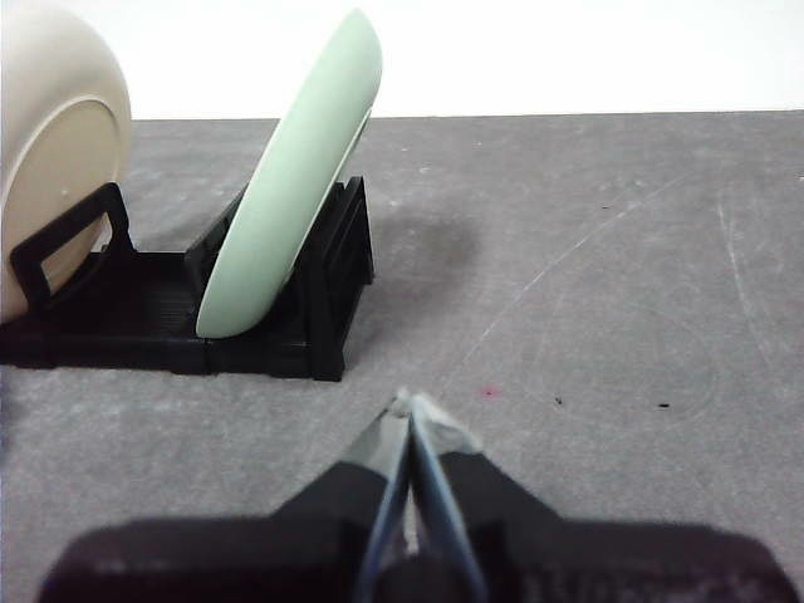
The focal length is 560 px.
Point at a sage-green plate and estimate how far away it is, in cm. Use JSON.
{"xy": [310, 145], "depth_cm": 23.8}
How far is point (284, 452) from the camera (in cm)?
28.0
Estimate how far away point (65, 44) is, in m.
0.296
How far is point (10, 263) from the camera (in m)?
0.310
